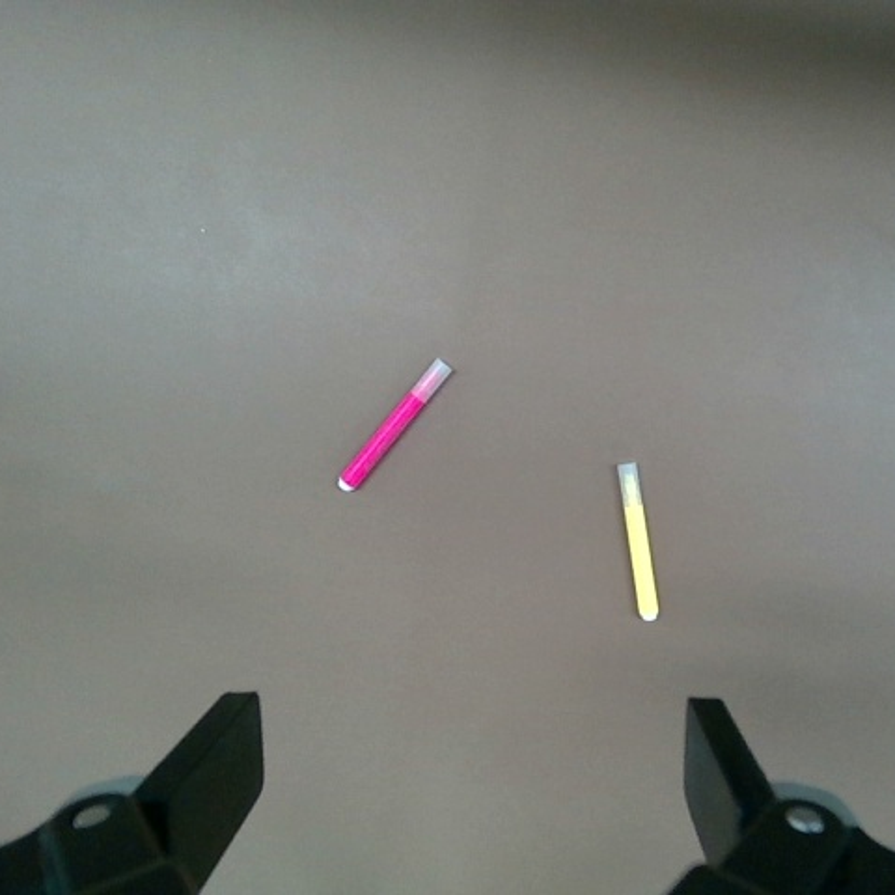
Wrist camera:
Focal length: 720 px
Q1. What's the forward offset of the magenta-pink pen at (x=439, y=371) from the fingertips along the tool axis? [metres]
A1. 0.43m

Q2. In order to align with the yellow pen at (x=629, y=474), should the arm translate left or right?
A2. right

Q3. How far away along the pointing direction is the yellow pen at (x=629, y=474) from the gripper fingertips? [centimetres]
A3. 43cm

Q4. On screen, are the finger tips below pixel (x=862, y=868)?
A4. no

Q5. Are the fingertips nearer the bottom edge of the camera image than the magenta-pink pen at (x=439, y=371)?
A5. yes

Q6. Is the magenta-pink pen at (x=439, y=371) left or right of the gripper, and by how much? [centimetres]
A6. left 6cm

